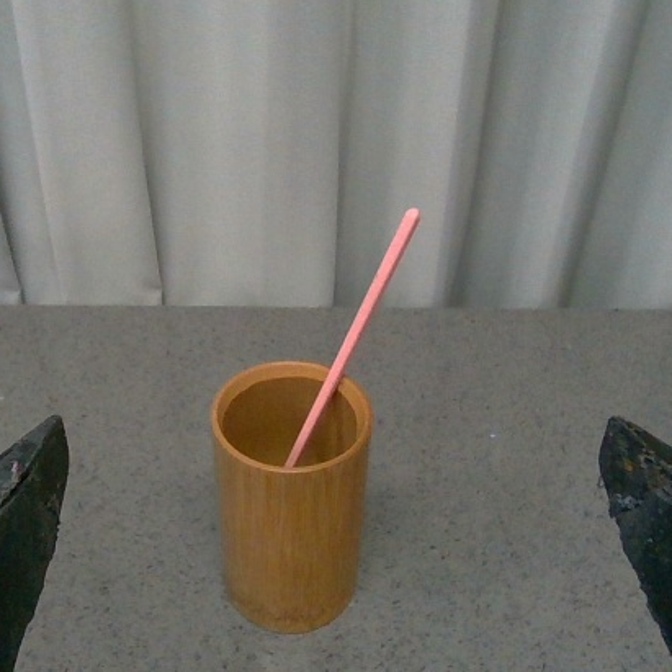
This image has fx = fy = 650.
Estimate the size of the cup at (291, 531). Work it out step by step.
Actual size ≈ 14.7 cm
Endpoints: (291, 362), (291, 631)
Apparent size = 631 - 362 = 269 px
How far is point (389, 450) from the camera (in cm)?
47.5
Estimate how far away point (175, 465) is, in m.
0.464
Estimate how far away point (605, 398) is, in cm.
52.2
